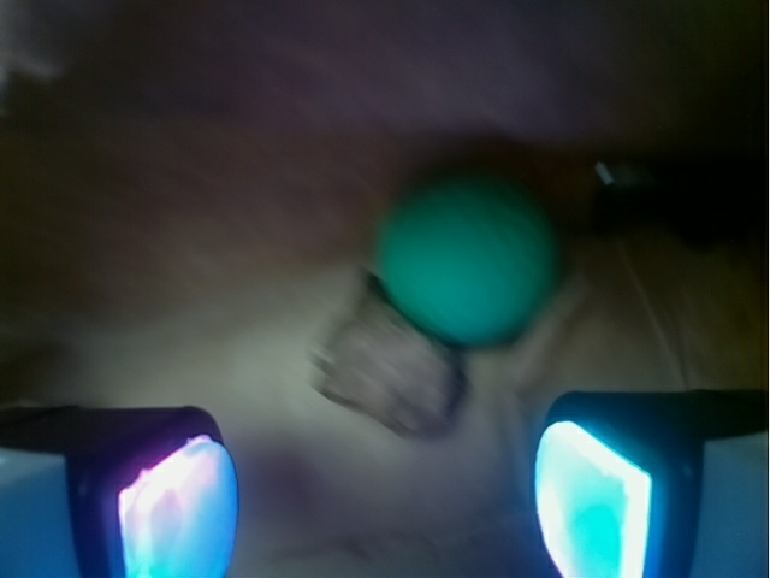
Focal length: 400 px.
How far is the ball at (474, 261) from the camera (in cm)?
9.1
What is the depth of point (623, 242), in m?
0.105
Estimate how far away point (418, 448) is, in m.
0.101
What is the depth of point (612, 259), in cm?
10.6
